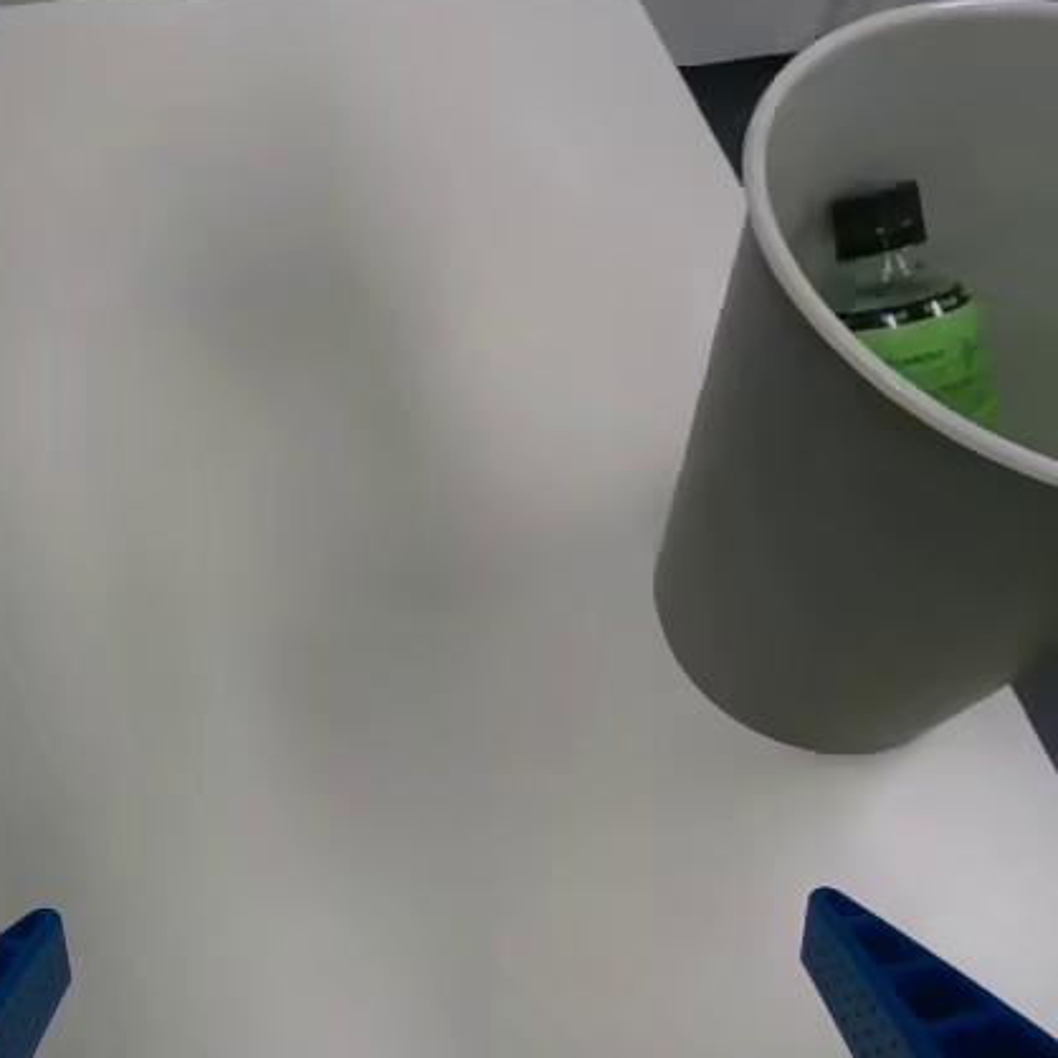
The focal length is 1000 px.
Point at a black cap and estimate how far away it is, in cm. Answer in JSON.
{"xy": [892, 213], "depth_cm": 37.4}
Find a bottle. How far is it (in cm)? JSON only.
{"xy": [882, 282], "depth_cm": 40.0}
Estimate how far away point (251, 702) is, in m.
0.449
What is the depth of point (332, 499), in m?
0.504
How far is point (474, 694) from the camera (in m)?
0.456
